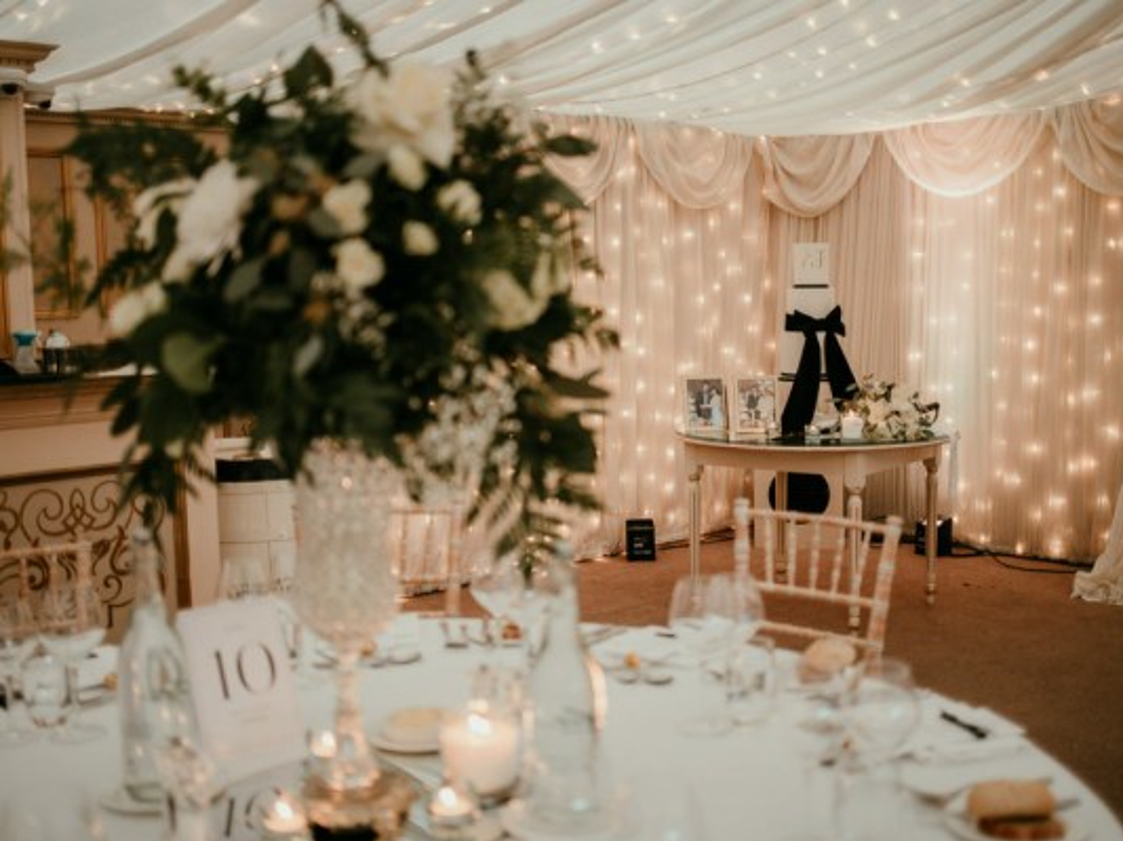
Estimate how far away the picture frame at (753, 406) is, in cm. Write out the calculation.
Opposite edges: (756, 376), (756, 437)
Real span ≈ 30.0 cm
Span in the image = 437 - 376 = 61 px
Focal length ≈ 1140 px
Distance = focal length × real span / span in the image = 1140 × 30.0 / 61 = 560.7 cm
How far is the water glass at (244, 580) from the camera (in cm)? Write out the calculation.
Opposite edges: (219, 580), (270, 580)
Real span ≈ 9.0 cm
Span in the image = 270 - 219 = 51 px
Distance = focal length × real span / span in the image = 1140 × 9.0 / 51 = 201.2 cm
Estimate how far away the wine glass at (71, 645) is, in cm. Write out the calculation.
Opposite edges: (64, 581), (89, 738)
Real span ≈ 26.2 cm
Span in the image = √((89 - 64)² + (738 - 581)²) = 159 px
Distance = focal length × real span / span in the image = 1140 × 26.2 / 159 = 187.8 cm
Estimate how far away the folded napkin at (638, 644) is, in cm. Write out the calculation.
Opposite edges: (591, 650), (680, 647)
Real span ≈ 17.7 cm
Span in the image = √((680 - 591)² + (650 - 647)²) = 89 px
Distance = focal length × real span / span in the image = 1140 × 17.7 / 89 = 226.7 cm
